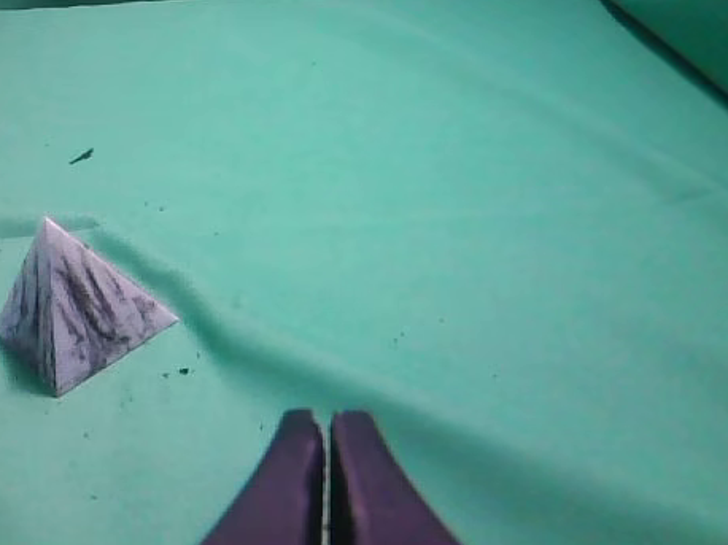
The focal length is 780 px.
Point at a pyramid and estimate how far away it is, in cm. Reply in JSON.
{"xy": [77, 307], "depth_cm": 31.8}
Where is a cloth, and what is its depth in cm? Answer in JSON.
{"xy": [293, 359], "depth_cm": 31.9}
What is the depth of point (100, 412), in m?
0.305
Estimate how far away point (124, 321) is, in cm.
33.1
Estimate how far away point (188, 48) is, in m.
0.588
